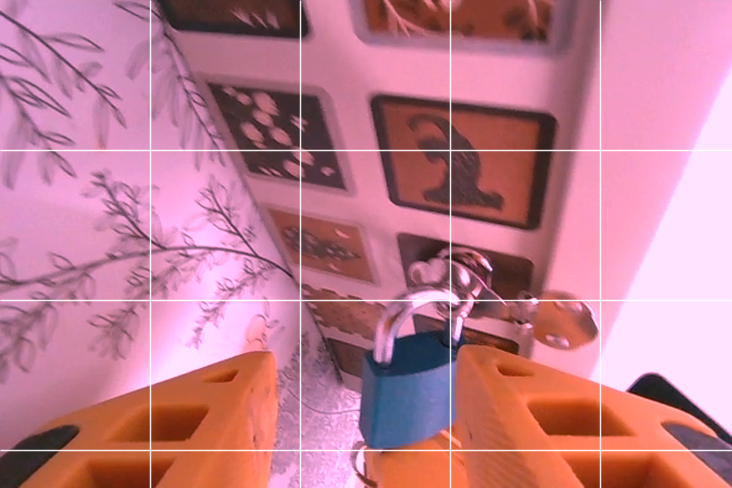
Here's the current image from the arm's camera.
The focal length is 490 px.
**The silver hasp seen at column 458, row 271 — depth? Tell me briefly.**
Roughly 103mm.

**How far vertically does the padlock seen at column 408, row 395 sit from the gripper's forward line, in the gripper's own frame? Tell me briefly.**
About 18mm down.

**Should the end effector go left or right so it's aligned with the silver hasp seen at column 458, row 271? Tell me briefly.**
Right, judging by the image.

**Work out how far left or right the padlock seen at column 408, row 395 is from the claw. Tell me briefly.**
My estimate is 10mm right.

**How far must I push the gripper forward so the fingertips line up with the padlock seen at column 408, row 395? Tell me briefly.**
I'd say 11mm.

